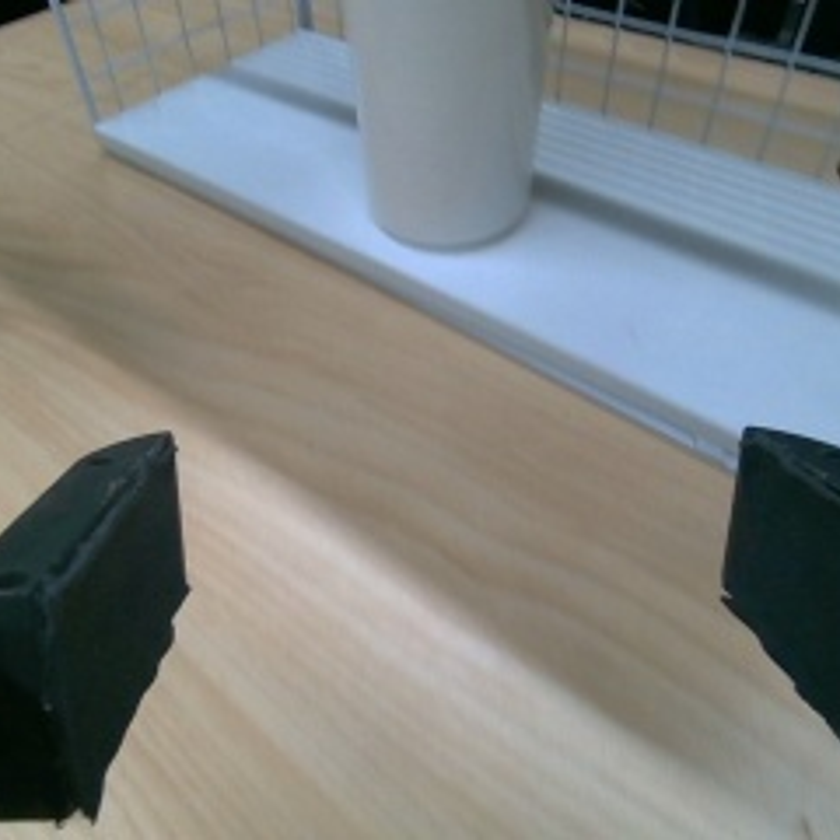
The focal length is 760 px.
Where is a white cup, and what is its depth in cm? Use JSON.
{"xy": [446, 54], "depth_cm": 23.7}
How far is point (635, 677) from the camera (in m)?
0.19
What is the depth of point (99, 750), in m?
0.07
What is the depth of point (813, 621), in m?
0.08
